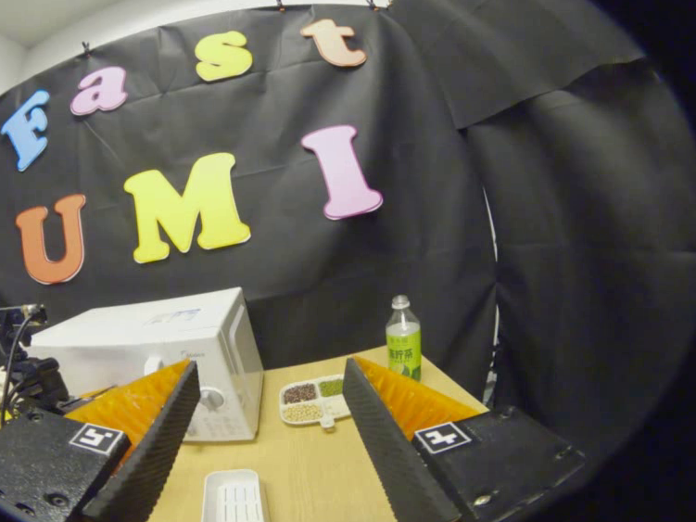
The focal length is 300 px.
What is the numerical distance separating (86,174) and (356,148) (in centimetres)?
83.0

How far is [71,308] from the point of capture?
23.65 inches

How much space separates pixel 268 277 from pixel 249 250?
0.312ft

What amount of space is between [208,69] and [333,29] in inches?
19.30

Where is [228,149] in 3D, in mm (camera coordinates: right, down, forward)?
(-315, -352, 720)

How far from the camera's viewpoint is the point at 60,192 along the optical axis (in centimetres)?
56.8

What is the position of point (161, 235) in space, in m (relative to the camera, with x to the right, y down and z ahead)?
(-0.498, -0.078, 0.686)

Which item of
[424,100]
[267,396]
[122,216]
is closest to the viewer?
[267,396]

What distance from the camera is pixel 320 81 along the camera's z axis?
2.498ft

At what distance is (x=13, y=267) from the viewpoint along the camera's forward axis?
0.503 m

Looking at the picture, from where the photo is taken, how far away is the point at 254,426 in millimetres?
408

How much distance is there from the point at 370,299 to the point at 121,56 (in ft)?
4.211

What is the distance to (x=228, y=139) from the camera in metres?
0.719

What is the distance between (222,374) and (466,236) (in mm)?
790

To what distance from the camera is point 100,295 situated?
0.636 meters

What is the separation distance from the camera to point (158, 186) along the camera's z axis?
2.201 ft

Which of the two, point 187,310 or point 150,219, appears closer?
point 187,310

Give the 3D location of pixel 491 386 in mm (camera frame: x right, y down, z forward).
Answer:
(622, 555, 988)

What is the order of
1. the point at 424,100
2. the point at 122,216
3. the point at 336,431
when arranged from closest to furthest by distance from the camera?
the point at 336,431
the point at 122,216
the point at 424,100

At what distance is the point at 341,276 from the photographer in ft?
2.677

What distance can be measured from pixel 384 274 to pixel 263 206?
1.303ft

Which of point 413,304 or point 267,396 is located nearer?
point 267,396

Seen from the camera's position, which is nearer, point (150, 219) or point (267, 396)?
point (267, 396)
